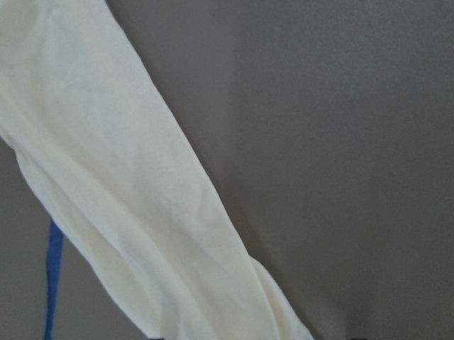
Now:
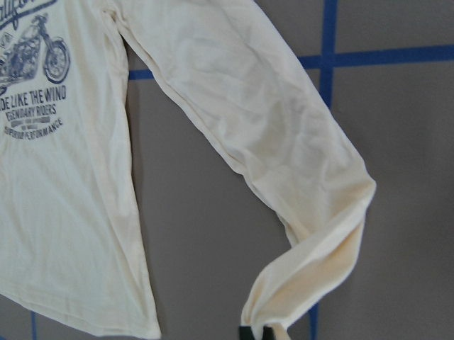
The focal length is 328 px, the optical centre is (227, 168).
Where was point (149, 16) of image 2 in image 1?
out of view
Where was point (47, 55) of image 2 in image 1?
out of view
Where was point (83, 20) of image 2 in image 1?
out of view
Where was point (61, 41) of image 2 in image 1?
out of view
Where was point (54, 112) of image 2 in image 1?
out of view
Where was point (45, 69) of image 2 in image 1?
out of view
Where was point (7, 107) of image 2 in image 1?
out of view
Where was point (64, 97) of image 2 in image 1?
out of view
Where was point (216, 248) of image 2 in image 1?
out of view
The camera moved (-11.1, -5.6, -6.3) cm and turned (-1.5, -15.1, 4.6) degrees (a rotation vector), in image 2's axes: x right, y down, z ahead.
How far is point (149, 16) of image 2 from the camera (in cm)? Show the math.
Same point in image 1: out of view, so can't triangulate
Depth by eye ~ 32.7 cm
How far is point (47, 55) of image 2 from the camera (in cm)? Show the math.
Same point in image 1: out of view, so can't triangulate
Depth by eye ~ 40.1 cm
